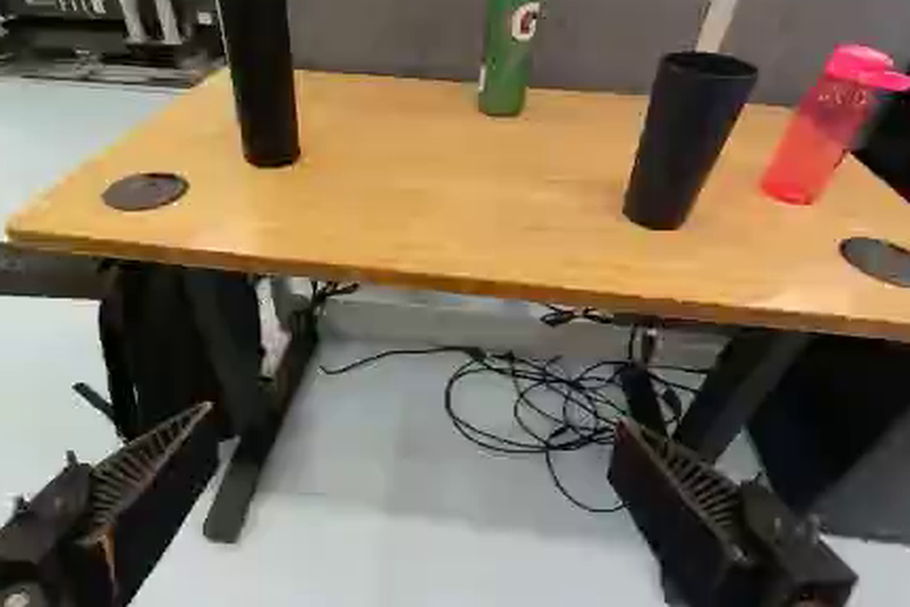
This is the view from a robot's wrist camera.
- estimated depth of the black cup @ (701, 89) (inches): 17.9
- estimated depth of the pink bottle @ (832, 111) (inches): 21.6
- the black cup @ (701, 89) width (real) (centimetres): 7.6
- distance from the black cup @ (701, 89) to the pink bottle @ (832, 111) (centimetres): 22.7
